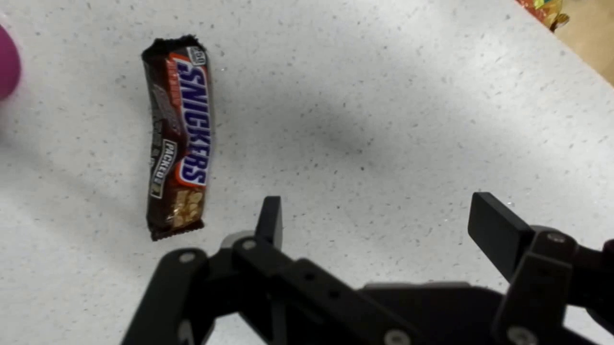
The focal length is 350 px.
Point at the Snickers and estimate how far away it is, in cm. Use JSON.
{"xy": [180, 139], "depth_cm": 21.0}
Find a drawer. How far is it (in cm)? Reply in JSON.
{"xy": [592, 40], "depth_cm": 33.3}
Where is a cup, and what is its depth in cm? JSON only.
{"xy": [7, 63], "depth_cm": 21.0}
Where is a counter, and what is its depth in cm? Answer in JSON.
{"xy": [336, 120], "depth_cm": 21.9}
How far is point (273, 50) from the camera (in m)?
0.207
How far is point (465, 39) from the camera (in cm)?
19.9
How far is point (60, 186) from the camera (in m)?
0.247
